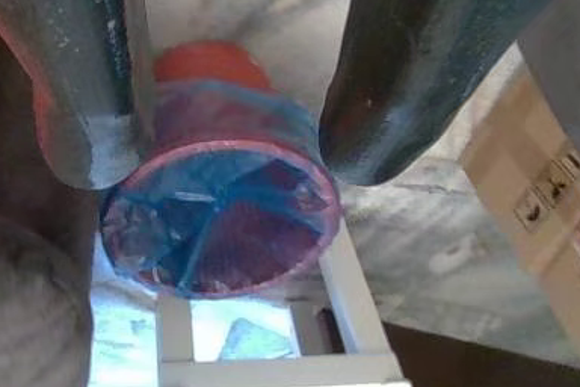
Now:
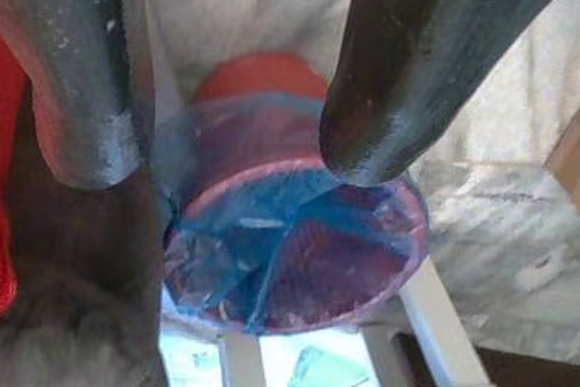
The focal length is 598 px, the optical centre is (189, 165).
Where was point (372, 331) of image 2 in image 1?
[299, 307]
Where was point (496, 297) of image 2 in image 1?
[411, 279]
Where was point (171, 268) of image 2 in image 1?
[109, 232]
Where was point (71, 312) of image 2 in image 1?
[13, 248]
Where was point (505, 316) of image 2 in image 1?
[419, 297]
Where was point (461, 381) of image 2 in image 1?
[366, 348]
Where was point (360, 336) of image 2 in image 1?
[287, 311]
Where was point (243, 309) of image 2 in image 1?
[175, 274]
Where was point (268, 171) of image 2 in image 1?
[199, 150]
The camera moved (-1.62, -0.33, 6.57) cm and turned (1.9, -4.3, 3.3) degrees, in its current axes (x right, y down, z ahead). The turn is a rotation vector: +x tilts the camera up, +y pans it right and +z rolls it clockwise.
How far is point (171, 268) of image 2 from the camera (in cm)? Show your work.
Match in image 1: (109, 232)
Lens distortion: small
Without the rotation = (109, 232) rotated by (-1.9, 4.3, -3.3) degrees = (159, 255)
Parallax in y = 255 - 268 = -13 px
Pixels from centre = 255 - 165 = 90 px
Depth = (focal length × move down - pixels from centre × move ahead) / parallax = (598 × (-0.33) - 90 × 6.57) / (-13) = (-197.34 - 591.3) / (-13) = -788.64 / (-13) = 60.7 cm
